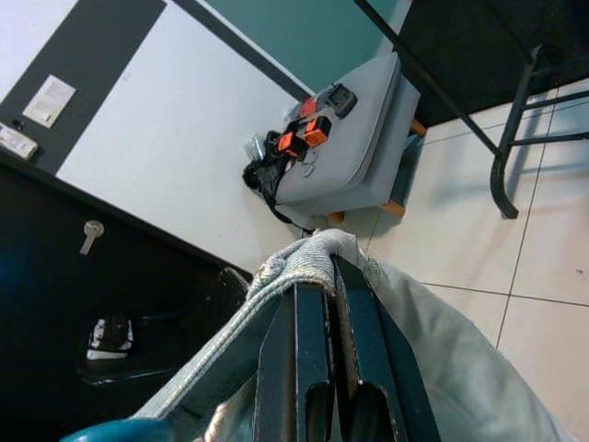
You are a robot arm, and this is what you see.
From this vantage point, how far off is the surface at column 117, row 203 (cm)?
Estimated at 122.6 cm.
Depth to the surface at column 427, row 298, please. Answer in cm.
Estimated at 14.2 cm.
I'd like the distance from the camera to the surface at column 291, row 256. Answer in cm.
Estimated at 11.2 cm.
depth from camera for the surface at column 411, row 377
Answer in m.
Around 0.071 m.
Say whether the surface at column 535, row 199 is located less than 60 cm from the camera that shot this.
No
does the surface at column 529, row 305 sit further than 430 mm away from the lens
Yes
